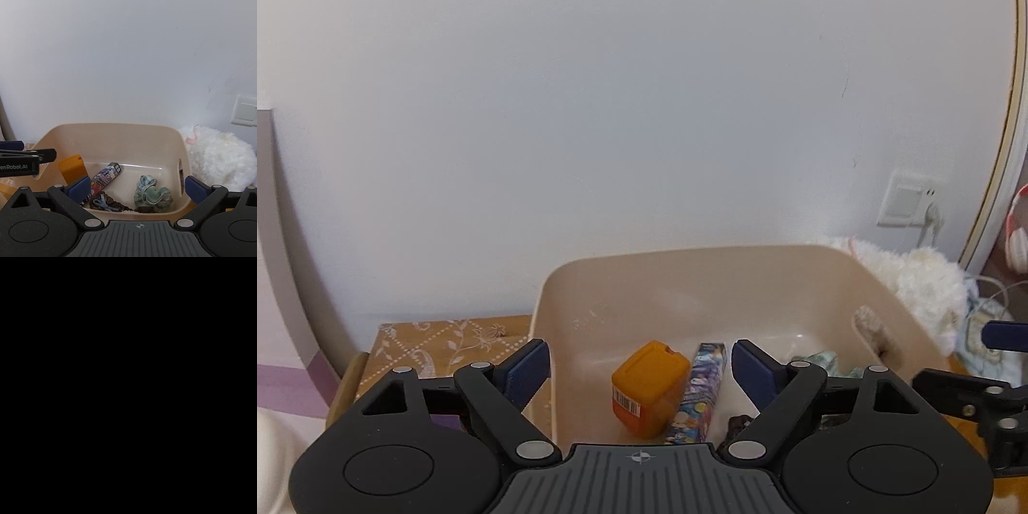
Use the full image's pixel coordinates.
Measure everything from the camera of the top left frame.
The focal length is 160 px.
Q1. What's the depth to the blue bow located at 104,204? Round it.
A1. 0.27 m

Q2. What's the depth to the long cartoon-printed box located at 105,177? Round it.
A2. 0.33 m

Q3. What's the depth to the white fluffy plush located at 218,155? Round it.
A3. 0.23 m

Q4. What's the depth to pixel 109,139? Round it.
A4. 0.36 m

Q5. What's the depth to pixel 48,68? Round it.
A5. 0.37 m

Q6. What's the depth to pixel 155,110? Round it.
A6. 0.40 m

